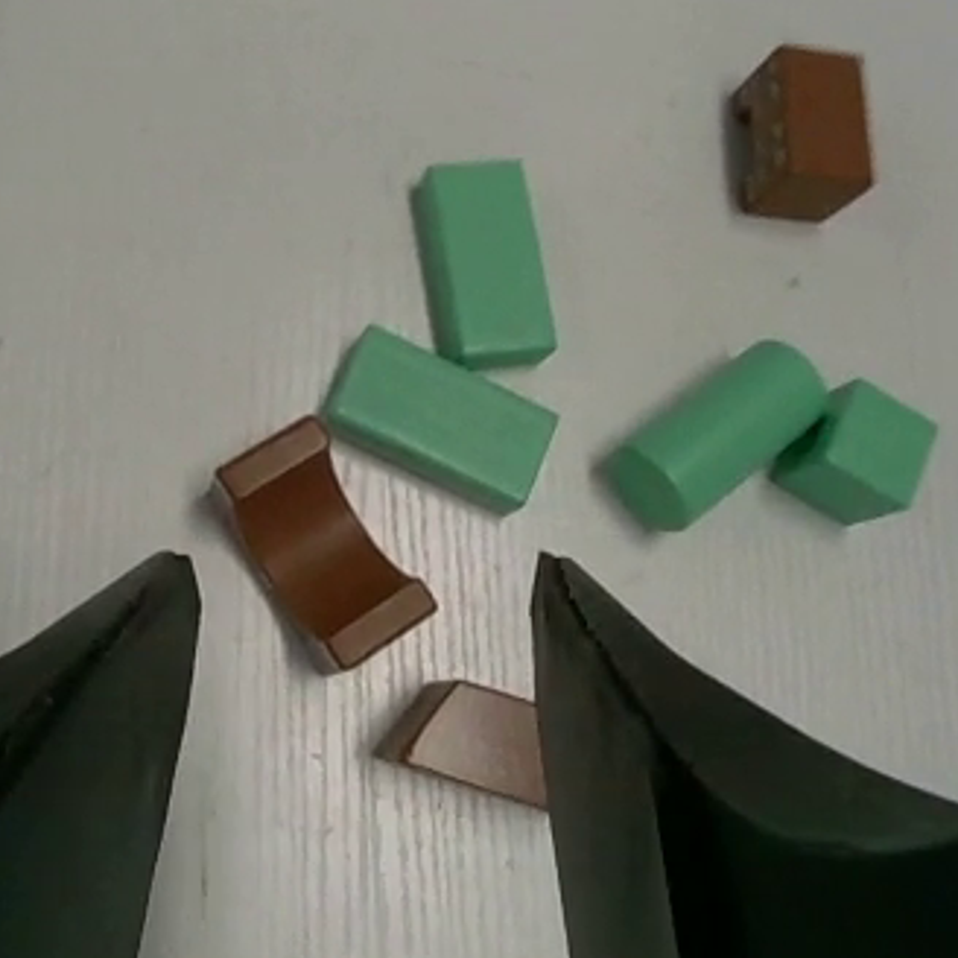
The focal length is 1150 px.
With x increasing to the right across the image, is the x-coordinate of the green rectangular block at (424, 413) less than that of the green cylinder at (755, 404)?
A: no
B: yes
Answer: B: yes
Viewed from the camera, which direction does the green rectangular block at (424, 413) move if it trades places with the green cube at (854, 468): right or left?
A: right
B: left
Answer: A: right
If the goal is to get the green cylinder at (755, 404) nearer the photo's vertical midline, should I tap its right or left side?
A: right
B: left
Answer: A: right
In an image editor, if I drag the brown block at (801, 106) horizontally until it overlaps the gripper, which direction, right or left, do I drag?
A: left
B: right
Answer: A: left
